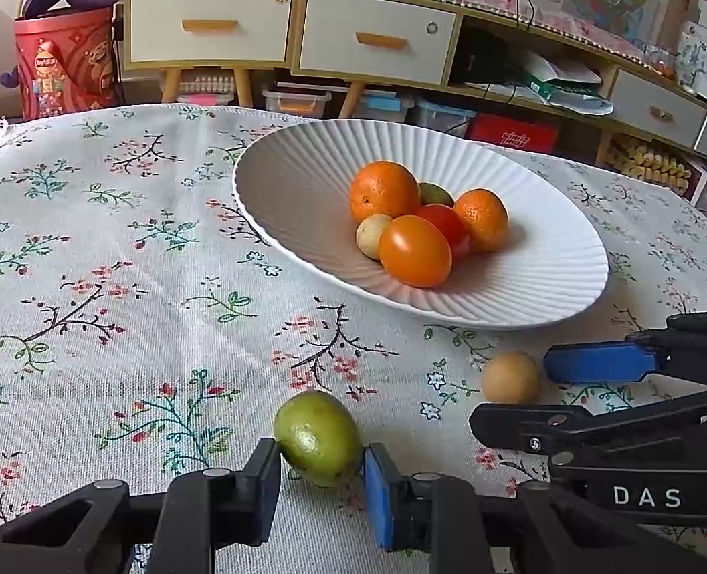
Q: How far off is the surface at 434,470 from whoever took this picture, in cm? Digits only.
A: 17.6
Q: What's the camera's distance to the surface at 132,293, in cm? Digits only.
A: 21.9
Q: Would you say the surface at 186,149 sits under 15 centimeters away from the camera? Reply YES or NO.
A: NO
